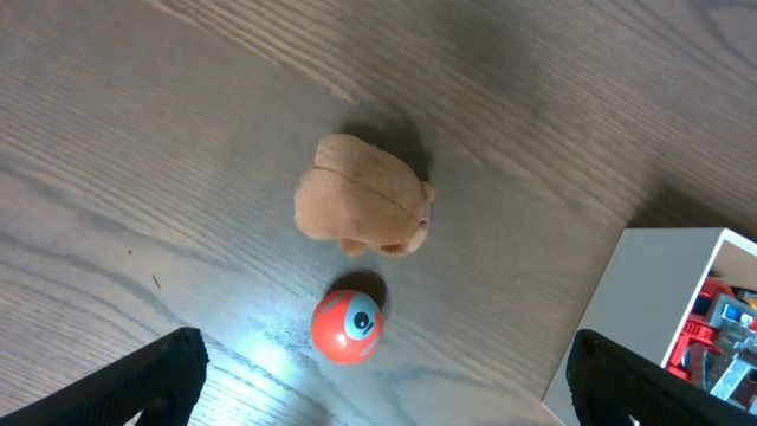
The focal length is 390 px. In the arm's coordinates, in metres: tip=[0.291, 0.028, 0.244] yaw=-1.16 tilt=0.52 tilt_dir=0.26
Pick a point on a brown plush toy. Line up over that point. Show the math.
Brown plush toy: at (363, 199)
Going straight down, the gripper lands at: (355, 268)
Gap right in the image ≈ 0.004 m
Gap up in the image ≈ 0.054 m
Image right, in the arm's axes = (cos(yaw), sin(yaw)) = (cos(-1.16), sin(-1.16)) = (0.399, -0.917)
Image up, in the arm's axes = (-sin(yaw), cos(yaw)) = (0.917, 0.399)
Move = gap right × image right + gap up × image up = 0.004 × (0.399, -0.917) + 0.054 × (0.917, 0.399) = (0.051, 0.018) m
Goal = tip + move = (0.291, 0.028) + (0.051, 0.018) = (0.342, 0.046) m
Distance to move = √(0.051² + 0.018²) = 0.054 m
Lined up before the move (within 0.02 m)? 0.054 ≥ 0.02, so no
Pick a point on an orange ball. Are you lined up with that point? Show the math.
Orange ball: at (348, 318)
Going straight down, the gripper lands at: (355, 268)
Gap right in the image ≈ -0.006 m
Gap up in the image ≈ -0.033 m
Image right, in the arm's axes = (cos(yaw), sin(yaw)) = (cos(-1.16), sin(-1.16)) = (0.399, -0.917)
Image up, in the arm's axes = (-sin(yaw), cos(yaw)) = (0.917, 0.399)
Move = gap right × image right + gap up × image up = -0.006 × (0.399, -0.917) + (-0.033) × (0.917, 0.399) = (-0.033, -0.008) m
Goal = tip + move = (0.291, 0.028) + (-0.033, -0.008) = (0.258, 0.020) m
Distance to move = √((-0.033)² + (-0.008)²) = 0.034 m
Lined up (within 0.02 m)? 0.034 ≥ 0.02, so no
